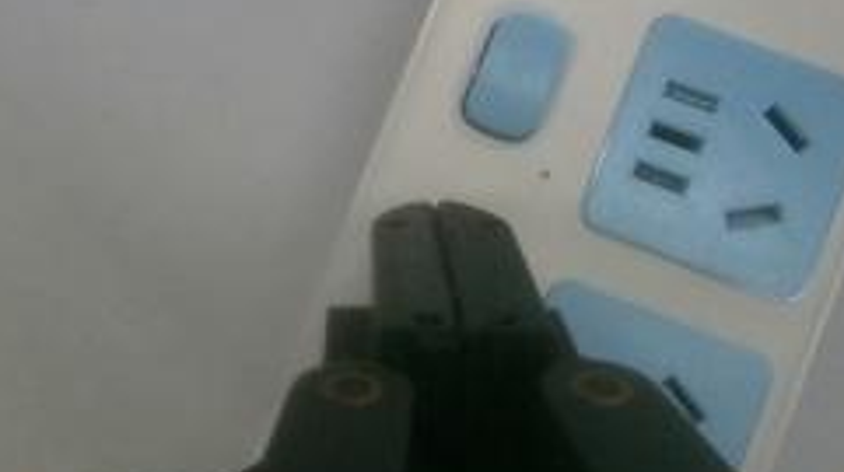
### Counting sideways only, which of the white power strip or the rounded light-blue switch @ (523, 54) sits farther from the left side of the frame?
the white power strip

### If the white power strip is pushed straight away from the rounded light-blue switch, which way does the white power strip slide in the image, right or left?
right

